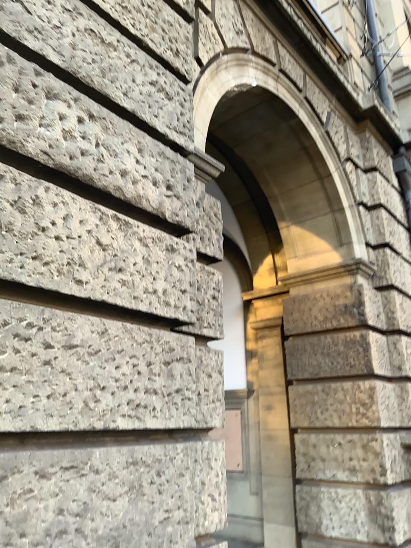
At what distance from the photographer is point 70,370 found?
1732 millimetres

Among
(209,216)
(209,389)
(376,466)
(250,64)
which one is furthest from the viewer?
(376,466)

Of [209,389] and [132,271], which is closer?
[132,271]

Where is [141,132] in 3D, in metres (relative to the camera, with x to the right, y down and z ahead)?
(-0.33, -0.70, 2.35)

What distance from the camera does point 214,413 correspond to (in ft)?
8.33

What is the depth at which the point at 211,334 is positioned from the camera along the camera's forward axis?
2.69m

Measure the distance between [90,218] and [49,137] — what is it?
1.20 feet

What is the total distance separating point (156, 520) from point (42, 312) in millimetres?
986

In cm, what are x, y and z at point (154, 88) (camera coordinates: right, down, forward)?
(-28, -100, 253)

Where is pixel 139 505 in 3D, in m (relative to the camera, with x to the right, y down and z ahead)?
(-0.26, 0.96, 1.84)

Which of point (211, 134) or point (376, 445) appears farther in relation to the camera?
point (211, 134)

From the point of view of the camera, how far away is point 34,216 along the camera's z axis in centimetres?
174

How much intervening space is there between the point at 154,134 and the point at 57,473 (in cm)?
168

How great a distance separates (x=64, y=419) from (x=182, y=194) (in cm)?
134

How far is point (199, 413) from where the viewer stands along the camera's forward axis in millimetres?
2312

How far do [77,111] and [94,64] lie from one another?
318 millimetres

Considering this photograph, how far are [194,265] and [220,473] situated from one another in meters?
1.17

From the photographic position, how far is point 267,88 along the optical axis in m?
4.19

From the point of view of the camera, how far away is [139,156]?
2283 millimetres

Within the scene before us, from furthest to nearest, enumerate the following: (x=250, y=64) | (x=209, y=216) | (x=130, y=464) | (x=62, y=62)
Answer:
(x=250, y=64) → (x=209, y=216) → (x=62, y=62) → (x=130, y=464)

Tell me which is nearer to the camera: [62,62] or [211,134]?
[62,62]

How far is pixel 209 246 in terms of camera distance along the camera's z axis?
284 centimetres

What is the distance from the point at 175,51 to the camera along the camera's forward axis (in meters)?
2.81
